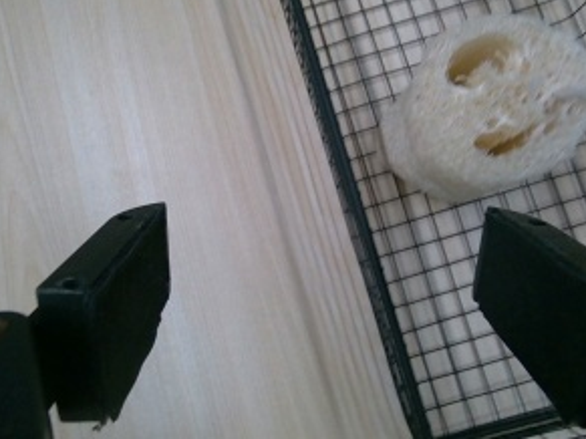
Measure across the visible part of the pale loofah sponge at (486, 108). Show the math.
Real span ~ 5.7 cm
Opposite edges: (422, 58), (556, 162)
Apparent span = sqrt((556 - 422)**2 + (162 - 58)**2) = 170 px
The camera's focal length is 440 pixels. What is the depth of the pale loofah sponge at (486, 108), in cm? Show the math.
Distance from the camera = focal length * real span / apparent span = 440 * 5.7 / 170 = 14.8 cm
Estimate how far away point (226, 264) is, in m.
0.23
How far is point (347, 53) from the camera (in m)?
0.24
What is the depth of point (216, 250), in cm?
23.2
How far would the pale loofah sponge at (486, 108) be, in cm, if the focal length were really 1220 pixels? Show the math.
Distance from the camera = focal length * real span / apparent span = 1220 * 5.7 / 170 = 40.9 cm
